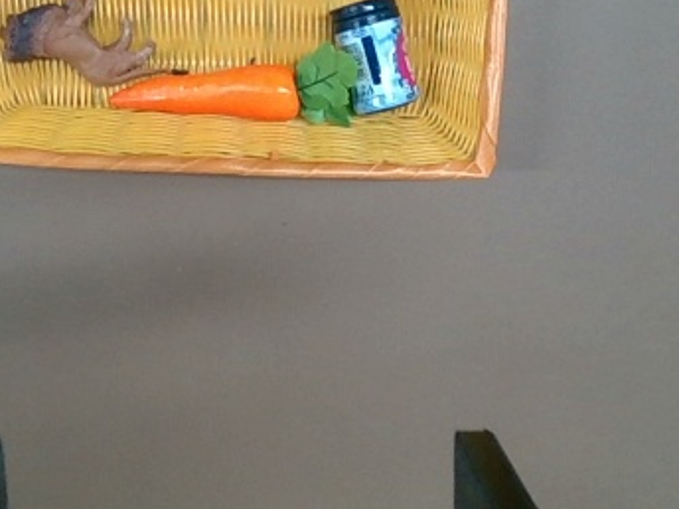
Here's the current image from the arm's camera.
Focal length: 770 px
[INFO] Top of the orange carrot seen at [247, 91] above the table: 3.6 centimetres.
